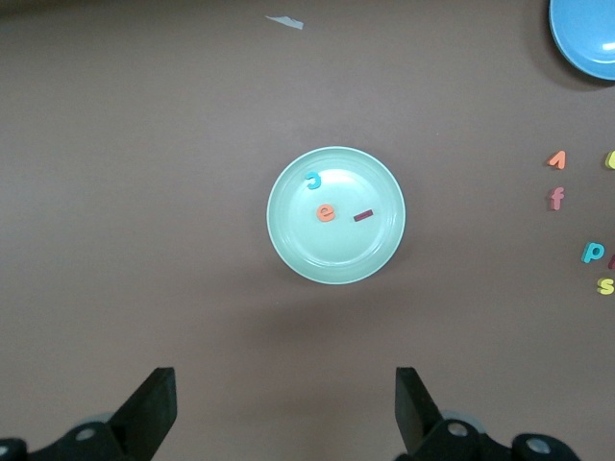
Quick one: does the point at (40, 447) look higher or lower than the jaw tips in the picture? lower
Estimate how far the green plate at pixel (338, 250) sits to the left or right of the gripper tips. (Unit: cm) 5.2 centimeters to the right
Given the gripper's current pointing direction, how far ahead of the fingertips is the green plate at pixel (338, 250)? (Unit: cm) 39.3 centimeters
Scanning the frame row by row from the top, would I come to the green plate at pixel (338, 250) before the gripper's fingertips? yes
